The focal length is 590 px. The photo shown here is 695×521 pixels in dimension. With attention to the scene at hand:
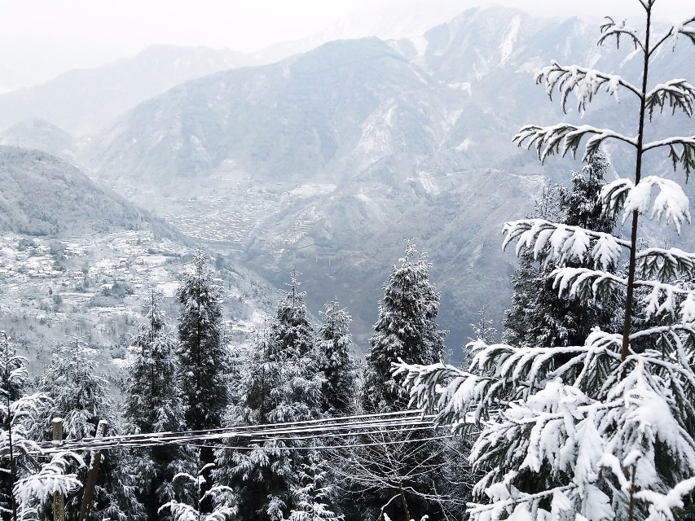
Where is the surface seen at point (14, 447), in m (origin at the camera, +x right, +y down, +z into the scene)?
(-3.45, 1.94, 6.19)

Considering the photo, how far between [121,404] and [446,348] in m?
12.4

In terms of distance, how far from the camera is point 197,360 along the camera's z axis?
21.8 metres

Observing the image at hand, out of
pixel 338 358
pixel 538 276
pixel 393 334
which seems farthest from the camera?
pixel 338 358

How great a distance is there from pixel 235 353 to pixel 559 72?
21214 mm

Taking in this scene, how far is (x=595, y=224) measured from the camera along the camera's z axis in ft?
47.2

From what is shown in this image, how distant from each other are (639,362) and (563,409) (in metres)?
0.55

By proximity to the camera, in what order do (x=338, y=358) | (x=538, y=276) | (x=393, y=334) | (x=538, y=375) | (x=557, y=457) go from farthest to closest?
1. (x=338, y=358)
2. (x=393, y=334)
3. (x=538, y=276)
4. (x=538, y=375)
5. (x=557, y=457)

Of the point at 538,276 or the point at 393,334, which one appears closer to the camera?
the point at 538,276

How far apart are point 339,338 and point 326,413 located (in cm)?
277

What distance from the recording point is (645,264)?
3.76 m

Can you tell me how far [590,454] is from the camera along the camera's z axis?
298cm

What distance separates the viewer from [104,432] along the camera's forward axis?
17663 millimetres

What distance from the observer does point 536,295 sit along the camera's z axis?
16.5 m

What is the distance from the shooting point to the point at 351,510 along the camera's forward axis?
2089 cm

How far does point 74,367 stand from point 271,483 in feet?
24.0

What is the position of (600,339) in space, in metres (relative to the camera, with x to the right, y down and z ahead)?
(1.68, 0.52, 3.84)

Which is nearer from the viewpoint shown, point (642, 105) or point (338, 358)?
point (642, 105)

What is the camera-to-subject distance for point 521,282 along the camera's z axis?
19.9 m

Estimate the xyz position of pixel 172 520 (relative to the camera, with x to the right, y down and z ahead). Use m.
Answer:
(-5.06, 7.54, 17.13)

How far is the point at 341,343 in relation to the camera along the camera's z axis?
2187 cm

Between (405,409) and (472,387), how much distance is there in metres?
13.5

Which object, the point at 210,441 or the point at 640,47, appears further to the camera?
the point at 210,441
